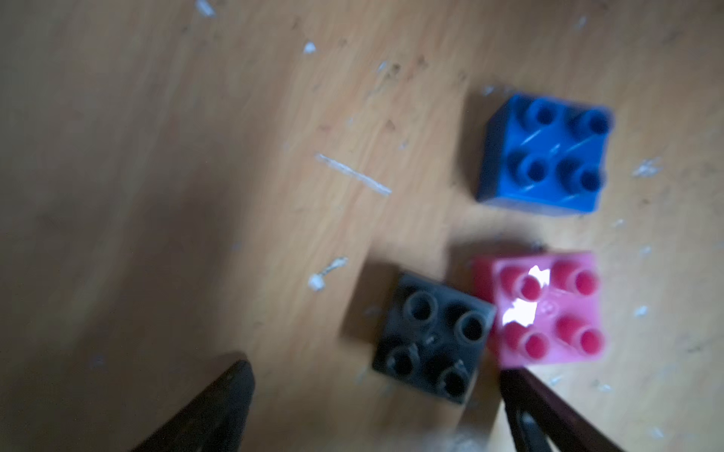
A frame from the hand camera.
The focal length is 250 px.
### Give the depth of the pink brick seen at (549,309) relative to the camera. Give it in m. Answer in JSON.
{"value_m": 0.080}

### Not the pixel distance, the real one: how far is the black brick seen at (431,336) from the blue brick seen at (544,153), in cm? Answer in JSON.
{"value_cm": 6.5}

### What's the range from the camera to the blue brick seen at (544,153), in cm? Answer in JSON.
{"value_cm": 8.0}

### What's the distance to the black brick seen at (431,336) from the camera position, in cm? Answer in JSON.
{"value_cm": 8.0}

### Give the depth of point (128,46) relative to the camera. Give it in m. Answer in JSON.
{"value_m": 0.100}

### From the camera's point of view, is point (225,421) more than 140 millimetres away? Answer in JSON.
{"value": false}

